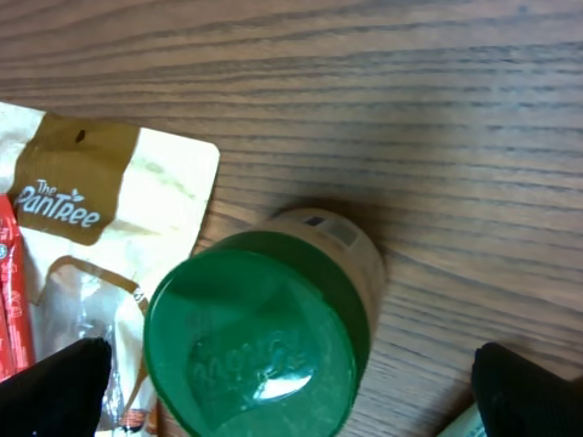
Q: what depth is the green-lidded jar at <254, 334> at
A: 10.3 cm.
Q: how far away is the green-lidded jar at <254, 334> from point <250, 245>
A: 2.3 cm.
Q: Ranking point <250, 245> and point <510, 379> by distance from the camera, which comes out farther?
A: Point <250, 245>.
